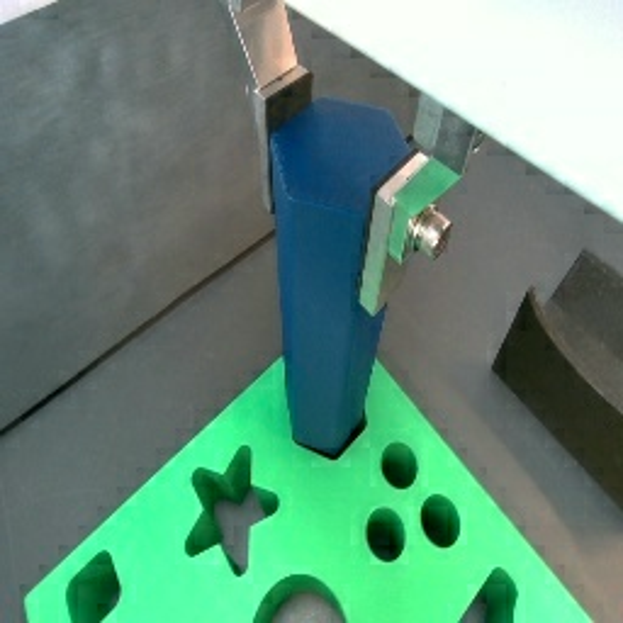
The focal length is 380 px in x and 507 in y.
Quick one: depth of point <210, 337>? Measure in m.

About 0.343 m

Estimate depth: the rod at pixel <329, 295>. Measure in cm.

About 14.2 cm

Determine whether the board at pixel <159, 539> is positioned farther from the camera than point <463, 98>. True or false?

True

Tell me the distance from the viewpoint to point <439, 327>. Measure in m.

About 0.330 m

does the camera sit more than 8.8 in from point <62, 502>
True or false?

True

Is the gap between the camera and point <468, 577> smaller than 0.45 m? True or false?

True

